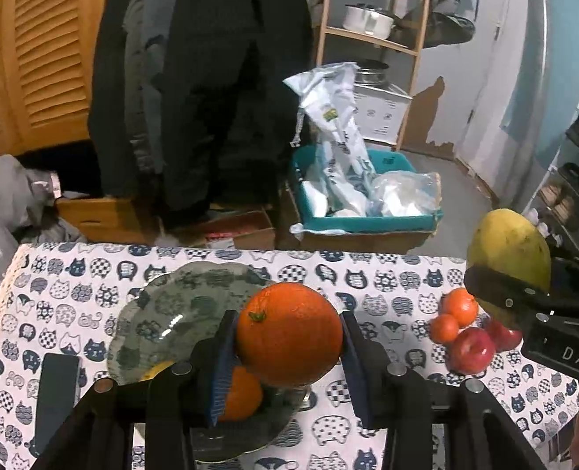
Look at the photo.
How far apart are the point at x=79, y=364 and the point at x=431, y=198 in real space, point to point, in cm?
Straight line: 74.6 cm.
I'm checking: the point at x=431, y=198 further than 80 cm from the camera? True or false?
False.
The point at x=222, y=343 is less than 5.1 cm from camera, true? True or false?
False.
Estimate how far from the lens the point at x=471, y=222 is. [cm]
It's roughly 121.4 cm from the lens.
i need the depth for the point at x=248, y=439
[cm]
That's 20.8 cm.
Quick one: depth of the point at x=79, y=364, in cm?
About 25.7 cm.
